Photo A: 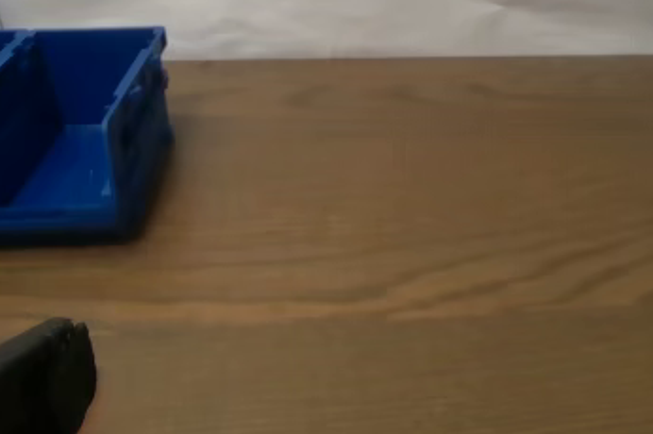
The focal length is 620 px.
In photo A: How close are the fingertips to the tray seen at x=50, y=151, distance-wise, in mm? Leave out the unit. 435
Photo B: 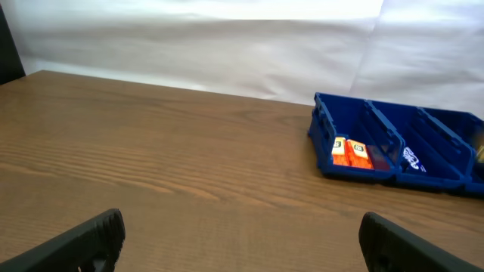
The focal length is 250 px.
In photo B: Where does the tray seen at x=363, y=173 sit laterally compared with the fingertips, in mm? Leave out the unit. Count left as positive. -175
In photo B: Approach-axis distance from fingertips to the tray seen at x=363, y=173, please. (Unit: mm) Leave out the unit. 244
